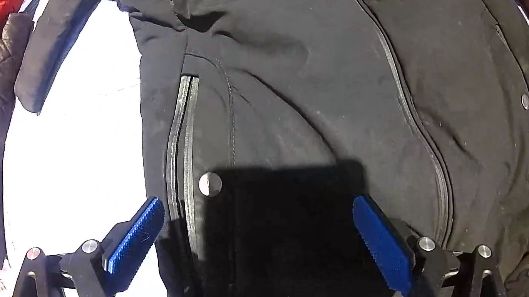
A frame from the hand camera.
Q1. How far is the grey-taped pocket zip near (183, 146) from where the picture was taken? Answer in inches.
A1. 6.1 inches

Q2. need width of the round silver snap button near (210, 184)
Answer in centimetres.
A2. 1.5 centimetres

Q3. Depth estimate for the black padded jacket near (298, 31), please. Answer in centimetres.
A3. 16.3 centimetres

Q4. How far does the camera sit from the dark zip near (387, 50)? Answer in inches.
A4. 5.8 inches

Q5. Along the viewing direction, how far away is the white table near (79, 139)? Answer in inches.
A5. 8.0 inches

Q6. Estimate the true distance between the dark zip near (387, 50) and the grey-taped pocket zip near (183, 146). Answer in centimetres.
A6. 16.1 centimetres

